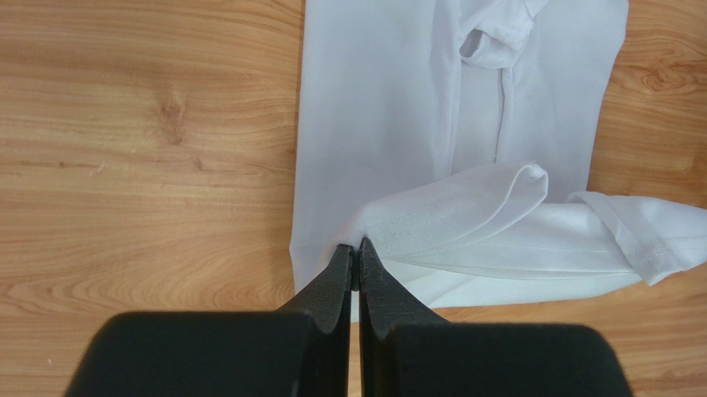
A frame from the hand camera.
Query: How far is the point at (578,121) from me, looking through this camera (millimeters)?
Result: 287 millimeters, roughly.
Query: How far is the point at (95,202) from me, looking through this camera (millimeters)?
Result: 221 millimeters, roughly.
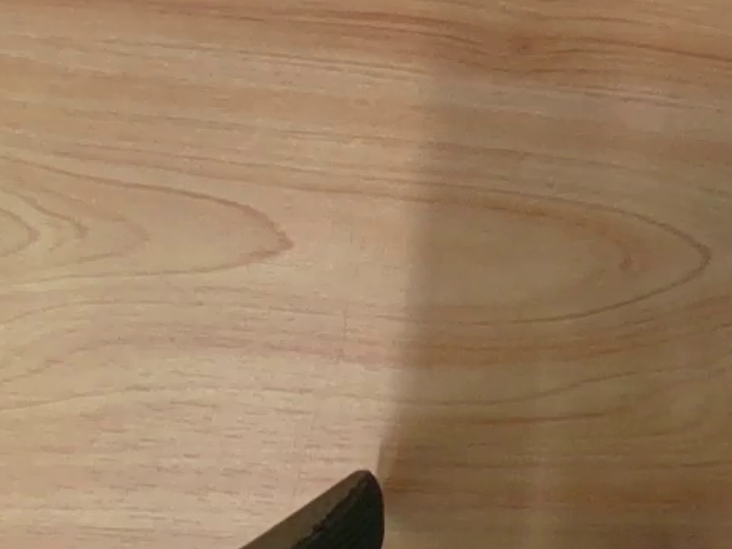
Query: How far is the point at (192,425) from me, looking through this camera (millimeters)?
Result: 158 millimeters, roughly.
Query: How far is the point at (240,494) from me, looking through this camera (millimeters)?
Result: 158 millimeters, roughly.
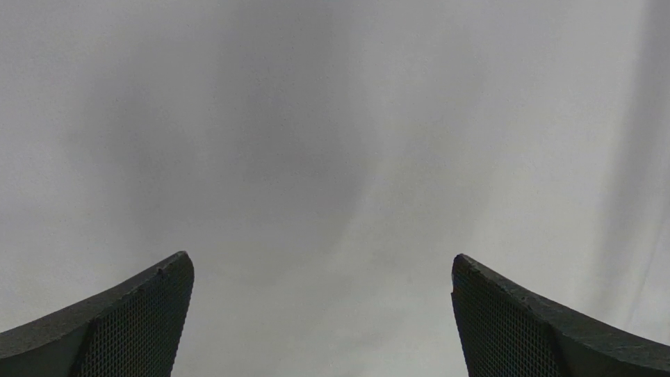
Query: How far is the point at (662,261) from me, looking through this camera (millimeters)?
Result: 263 millimeters, roughly.
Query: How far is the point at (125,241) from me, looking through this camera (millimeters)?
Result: 168 millimeters, roughly.
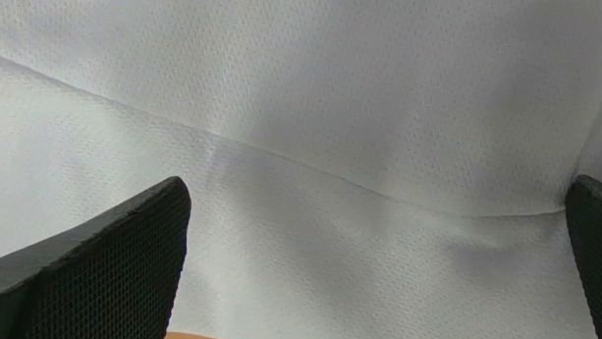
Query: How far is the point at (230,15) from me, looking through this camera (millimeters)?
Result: 156 millimeters, roughly.
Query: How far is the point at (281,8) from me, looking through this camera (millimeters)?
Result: 150 millimeters, roughly.
